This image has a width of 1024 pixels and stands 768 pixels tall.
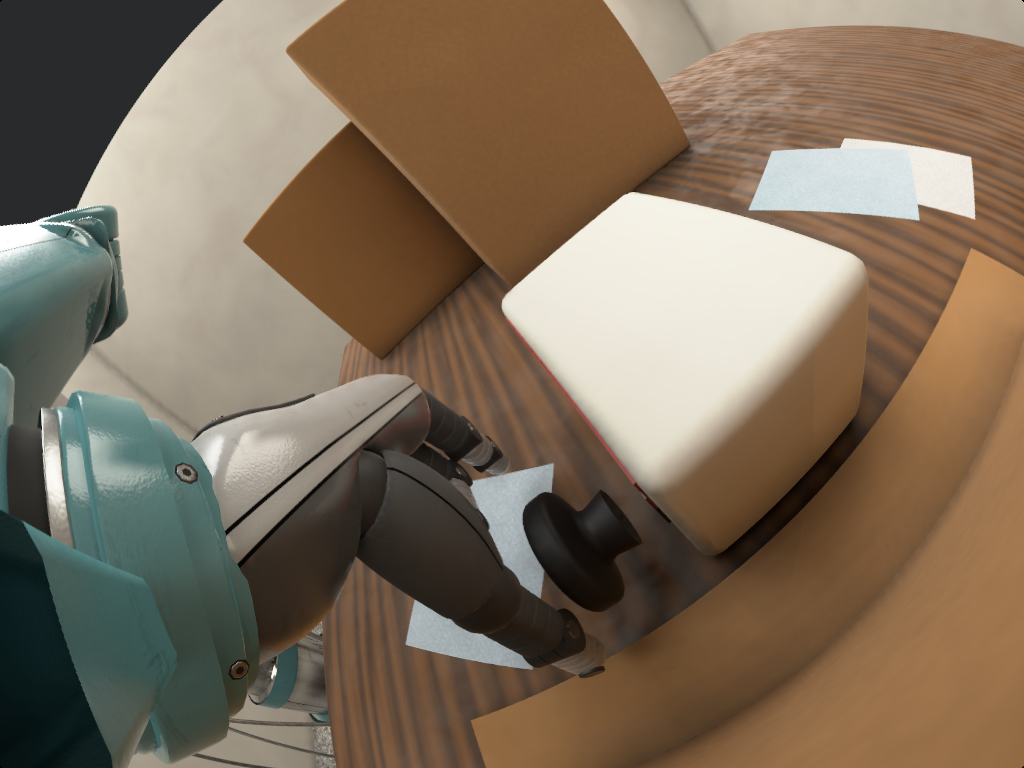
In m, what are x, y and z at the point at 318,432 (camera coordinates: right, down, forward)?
(-0.039, 0.010, 0.071)

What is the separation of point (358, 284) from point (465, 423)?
0.370 m

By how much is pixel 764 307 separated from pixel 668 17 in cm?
240.1

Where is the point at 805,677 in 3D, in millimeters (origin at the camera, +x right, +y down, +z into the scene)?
(77, 77, 59)

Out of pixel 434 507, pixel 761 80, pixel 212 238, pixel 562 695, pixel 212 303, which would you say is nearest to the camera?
pixel 434 507

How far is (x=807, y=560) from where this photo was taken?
0.105 metres

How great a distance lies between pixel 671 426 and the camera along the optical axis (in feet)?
0.299

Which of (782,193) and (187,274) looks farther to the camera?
(187,274)

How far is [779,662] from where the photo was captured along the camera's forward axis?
8.9cm

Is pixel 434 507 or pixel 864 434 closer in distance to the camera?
pixel 434 507

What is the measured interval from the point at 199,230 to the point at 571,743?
2001 mm

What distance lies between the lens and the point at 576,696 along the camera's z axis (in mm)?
126

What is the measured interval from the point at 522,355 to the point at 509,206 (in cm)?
15.1

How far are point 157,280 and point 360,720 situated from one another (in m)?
2.049

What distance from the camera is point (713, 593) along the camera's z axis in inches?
4.84

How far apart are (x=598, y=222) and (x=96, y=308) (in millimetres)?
250

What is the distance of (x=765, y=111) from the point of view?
0.310m

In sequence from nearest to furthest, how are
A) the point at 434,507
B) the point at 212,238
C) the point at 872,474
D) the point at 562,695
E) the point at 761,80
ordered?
1. the point at 434,507
2. the point at 872,474
3. the point at 562,695
4. the point at 761,80
5. the point at 212,238

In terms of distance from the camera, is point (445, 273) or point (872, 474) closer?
point (872, 474)

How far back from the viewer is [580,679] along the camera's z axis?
13.1cm

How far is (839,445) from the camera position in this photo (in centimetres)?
12.5

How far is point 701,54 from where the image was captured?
1420 mm

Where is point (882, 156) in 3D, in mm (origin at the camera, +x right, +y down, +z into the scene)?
(304, -187, 169)
